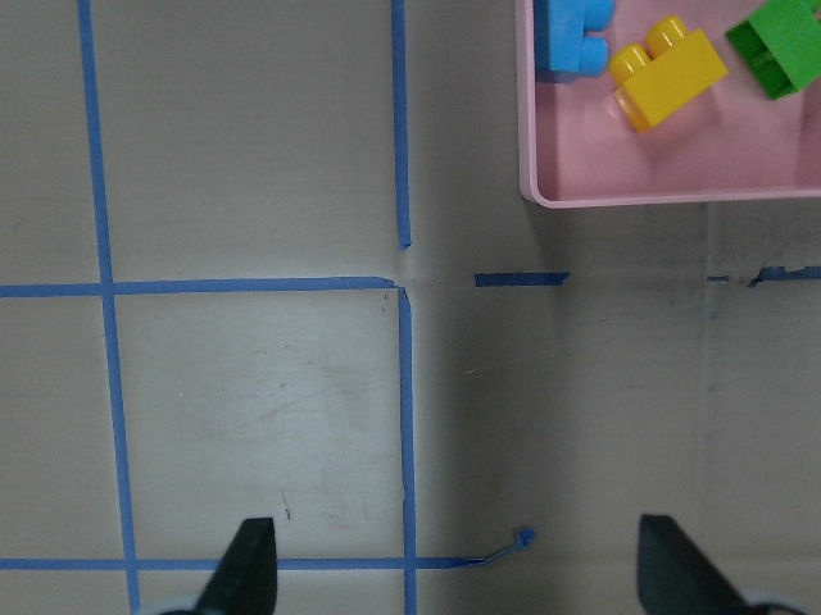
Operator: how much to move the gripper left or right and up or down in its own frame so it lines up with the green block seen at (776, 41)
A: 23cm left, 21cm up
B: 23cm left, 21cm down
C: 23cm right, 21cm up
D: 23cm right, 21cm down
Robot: C
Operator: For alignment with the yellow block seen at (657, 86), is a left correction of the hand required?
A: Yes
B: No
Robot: B
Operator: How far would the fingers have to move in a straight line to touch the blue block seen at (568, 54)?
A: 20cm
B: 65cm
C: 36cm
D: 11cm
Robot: C
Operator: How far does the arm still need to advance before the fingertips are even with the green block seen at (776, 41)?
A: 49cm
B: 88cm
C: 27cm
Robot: C
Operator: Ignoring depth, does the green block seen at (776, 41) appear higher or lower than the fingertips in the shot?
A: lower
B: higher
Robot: B
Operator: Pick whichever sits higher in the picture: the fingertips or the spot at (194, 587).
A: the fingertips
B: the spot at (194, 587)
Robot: A
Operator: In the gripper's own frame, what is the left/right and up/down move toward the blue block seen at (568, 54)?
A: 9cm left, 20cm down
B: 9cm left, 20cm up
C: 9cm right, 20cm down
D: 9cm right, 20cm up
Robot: D
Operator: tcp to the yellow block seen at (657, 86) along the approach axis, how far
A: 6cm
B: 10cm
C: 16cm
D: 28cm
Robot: D
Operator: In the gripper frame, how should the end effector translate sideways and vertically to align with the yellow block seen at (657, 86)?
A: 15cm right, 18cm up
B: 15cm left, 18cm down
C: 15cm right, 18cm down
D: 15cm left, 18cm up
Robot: A
